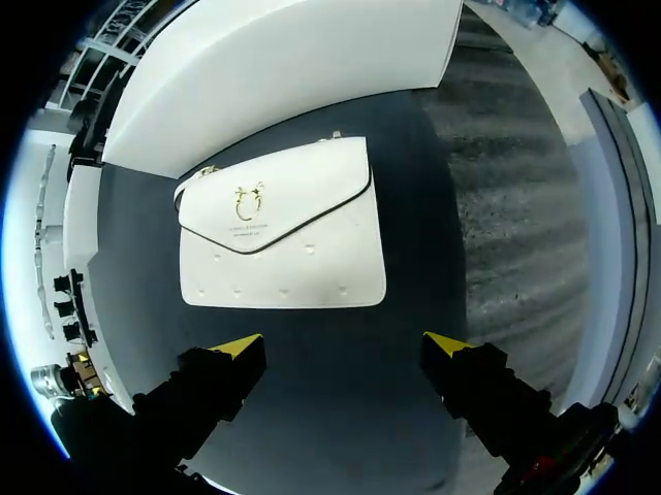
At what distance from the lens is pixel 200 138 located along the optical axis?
196 mm

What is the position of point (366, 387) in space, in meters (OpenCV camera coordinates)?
(0.027, 0.148, 0.212)

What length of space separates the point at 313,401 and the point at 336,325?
116mm

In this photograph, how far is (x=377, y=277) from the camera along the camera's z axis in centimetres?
14.5

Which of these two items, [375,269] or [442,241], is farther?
[442,241]

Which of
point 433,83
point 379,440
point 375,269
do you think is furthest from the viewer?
point 379,440

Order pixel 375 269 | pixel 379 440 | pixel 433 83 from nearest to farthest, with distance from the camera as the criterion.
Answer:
pixel 375 269
pixel 433 83
pixel 379 440

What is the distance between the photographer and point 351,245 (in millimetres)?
148

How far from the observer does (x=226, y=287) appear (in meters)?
0.17

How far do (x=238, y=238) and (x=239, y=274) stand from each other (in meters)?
0.03

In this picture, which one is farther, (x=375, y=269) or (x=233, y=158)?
(x=233, y=158)

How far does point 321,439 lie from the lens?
0.23 meters

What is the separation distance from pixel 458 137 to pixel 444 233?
0.344 feet

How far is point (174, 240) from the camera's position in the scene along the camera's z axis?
259 millimetres

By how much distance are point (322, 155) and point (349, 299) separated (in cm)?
10.7

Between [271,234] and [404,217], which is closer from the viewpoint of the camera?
[271,234]

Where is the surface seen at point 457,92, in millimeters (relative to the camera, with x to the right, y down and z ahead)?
(133, -189, 172)

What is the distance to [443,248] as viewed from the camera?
0.19 meters

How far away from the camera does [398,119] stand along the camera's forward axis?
0.19 m

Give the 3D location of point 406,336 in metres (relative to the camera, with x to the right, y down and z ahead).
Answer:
(0.065, 0.081, 0.201)

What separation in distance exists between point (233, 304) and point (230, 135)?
0.20 meters

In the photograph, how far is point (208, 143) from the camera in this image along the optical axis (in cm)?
21.1

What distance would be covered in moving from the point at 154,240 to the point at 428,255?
411mm
